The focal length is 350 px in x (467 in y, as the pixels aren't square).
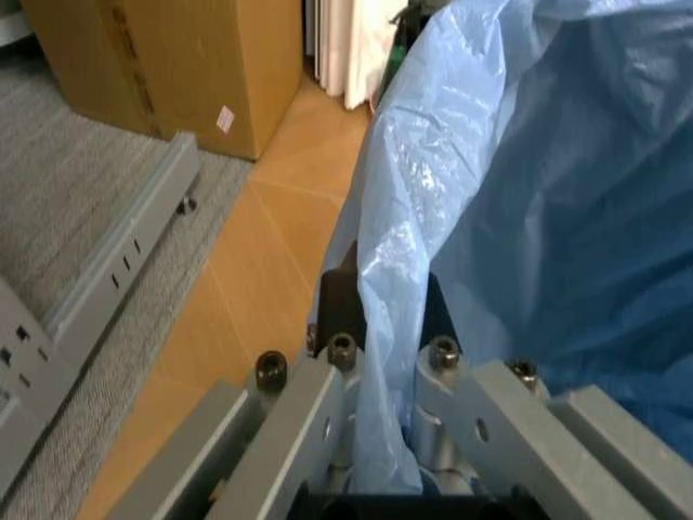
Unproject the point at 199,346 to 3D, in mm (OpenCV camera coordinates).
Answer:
(-234, 104, 568)

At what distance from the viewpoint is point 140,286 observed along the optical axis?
621 millimetres

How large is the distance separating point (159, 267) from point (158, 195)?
0.100 m

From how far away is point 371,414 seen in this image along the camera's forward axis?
0.297ft

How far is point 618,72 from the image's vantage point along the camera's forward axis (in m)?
0.153

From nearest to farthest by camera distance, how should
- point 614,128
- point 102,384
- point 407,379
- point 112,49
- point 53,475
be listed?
point 407,379
point 614,128
point 53,475
point 102,384
point 112,49

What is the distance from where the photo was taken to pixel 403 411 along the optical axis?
9.7cm

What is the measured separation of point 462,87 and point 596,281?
0.155 metres

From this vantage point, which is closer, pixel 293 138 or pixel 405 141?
pixel 405 141

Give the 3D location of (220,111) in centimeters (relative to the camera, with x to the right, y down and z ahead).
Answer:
(-27.0, -24.9, 76.5)

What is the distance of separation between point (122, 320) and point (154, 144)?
395 mm

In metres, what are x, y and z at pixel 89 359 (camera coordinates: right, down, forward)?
(-0.398, 0.116, 0.541)

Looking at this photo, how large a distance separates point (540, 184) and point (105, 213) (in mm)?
788

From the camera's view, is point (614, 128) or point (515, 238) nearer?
point (614, 128)

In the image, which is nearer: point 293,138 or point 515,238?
point 515,238

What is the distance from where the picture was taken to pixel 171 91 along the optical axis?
2.520 ft

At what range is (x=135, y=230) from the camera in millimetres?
580

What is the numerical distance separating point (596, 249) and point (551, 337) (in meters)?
0.053

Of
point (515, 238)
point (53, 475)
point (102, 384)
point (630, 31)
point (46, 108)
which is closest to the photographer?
point (630, 31)

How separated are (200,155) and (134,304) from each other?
33.5 centimetres

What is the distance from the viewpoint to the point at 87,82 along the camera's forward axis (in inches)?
32.06

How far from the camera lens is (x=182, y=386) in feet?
1.742

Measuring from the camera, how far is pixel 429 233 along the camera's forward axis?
0.346ft
